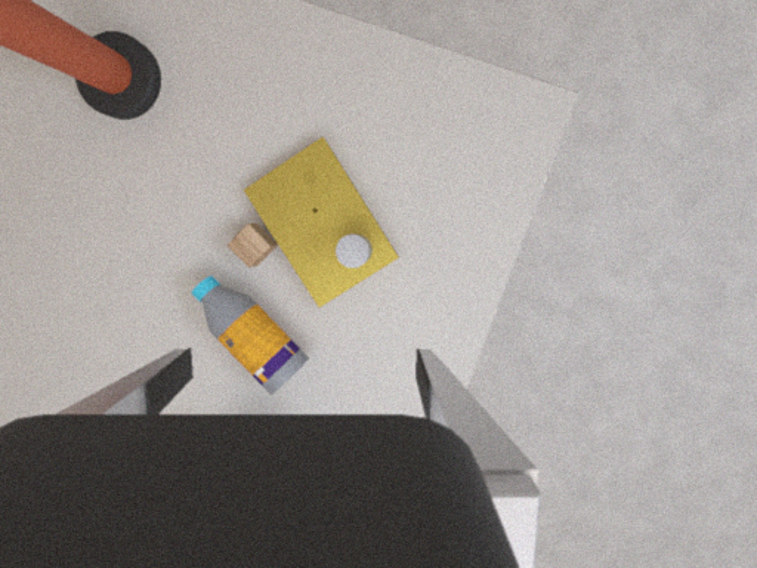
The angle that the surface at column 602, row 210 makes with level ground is 0°.
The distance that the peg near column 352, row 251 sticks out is 0.045 metres.
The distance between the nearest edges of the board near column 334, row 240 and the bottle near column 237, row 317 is 0.047 metres.
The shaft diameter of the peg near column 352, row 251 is 0.034 metres.
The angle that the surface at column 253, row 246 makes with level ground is 1°.
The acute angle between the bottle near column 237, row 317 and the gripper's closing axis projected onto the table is 46°.
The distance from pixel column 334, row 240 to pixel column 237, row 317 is 0.133 metres.
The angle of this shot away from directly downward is 7°.
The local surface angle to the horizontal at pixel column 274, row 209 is 0°.
